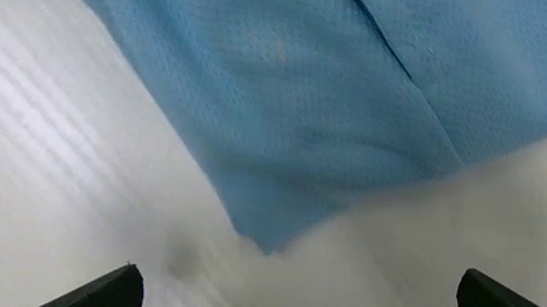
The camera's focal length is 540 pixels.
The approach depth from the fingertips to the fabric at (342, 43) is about 4.1 cm.
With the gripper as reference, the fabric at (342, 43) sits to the right.
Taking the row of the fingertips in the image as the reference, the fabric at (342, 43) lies above it.
